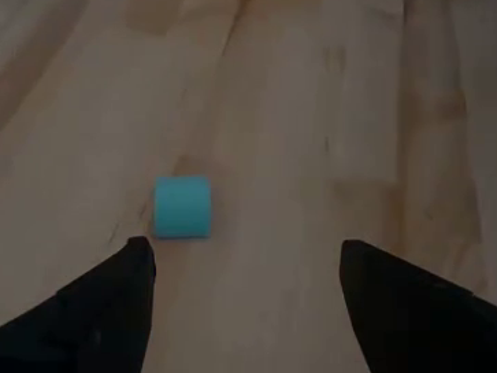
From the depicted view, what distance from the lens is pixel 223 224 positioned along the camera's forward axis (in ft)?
0.81

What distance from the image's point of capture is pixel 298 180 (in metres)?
0.27

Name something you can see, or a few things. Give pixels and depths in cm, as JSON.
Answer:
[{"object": "small light blue block", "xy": [182, 204], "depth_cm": 23.1}]

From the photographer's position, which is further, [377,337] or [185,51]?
[185,51]

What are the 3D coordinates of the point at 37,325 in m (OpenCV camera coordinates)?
(-0.030, 0.020, 0.061)

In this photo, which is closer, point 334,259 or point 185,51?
point 334,259

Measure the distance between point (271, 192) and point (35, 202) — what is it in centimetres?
13.4

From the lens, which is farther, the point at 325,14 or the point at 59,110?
the point at 325,14

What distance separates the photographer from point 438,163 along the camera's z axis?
0.980 feet

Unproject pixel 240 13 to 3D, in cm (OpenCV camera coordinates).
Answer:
(-0.7, -14.2, 36.3)

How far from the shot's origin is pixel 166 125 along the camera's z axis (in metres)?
0.28

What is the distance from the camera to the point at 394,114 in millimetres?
320

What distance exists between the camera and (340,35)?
1.196ft

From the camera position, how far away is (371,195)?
27.5 cm

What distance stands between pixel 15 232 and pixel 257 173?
0.14 m

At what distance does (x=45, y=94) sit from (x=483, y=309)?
0.920ft

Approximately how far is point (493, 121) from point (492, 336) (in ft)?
1.01

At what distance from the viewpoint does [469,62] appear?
14.53 inches
